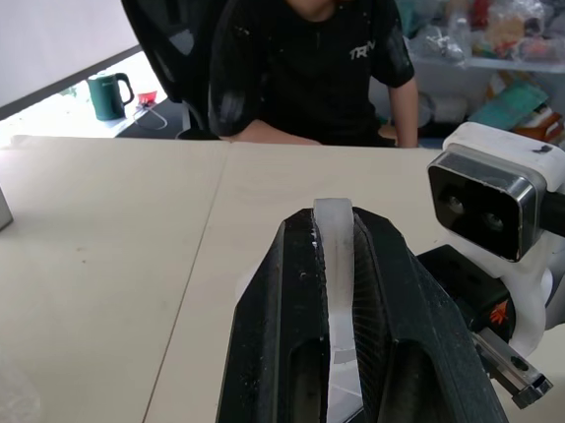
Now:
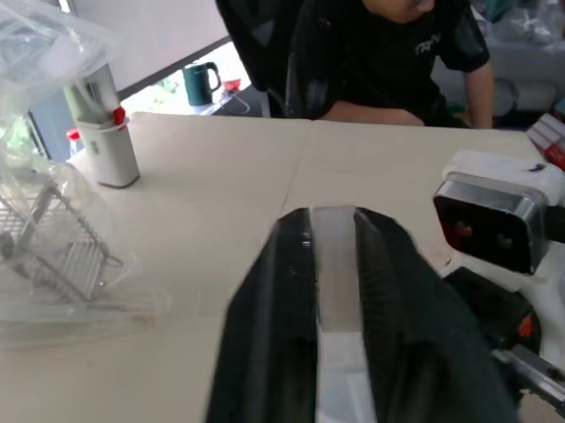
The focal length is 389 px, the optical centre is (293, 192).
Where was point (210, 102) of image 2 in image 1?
[122, 117]
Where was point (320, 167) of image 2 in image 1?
[240, 199]
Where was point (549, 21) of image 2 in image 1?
[459, 39]
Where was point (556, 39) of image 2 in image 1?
[467, 56]
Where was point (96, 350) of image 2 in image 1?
out of view
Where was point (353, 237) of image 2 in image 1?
on the gripper
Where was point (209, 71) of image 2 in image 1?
[119, 82]
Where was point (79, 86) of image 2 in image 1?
out of view
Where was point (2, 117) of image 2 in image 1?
out of view
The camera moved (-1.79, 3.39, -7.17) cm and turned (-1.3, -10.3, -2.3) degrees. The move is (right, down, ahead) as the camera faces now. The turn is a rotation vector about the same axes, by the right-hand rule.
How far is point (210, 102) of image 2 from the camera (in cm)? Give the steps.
Same point in image 1: (122, 117)
Lens distortion: small
Without the rotation = (122, 117) rotated by (1.3, 10.3, 2.3) degrees = (203, 107)
Shift in x = 203 - 210 = -7 px, too small to triangulate
Estimated depth ≈ 155.9 cm
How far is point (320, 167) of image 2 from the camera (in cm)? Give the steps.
Same point in image 1: (240, 199)
Lens distortion: small
Without the rotation = (240, 199) rotated by (1.3, 10.3, 2.3) degrees = (310, 189)
Shift in y = 189 - 167 = 22 px
Pixels from centre = 189 - 192 = -3 px
Depth = (focal length * move down - pixels from centre * move ahead) / shift = (389 * 3.39 - (-3) * (-7.17)) / 22 = (1318.71 - 21.51) / 22 = 1297.2 / 22 = 59.0 cm
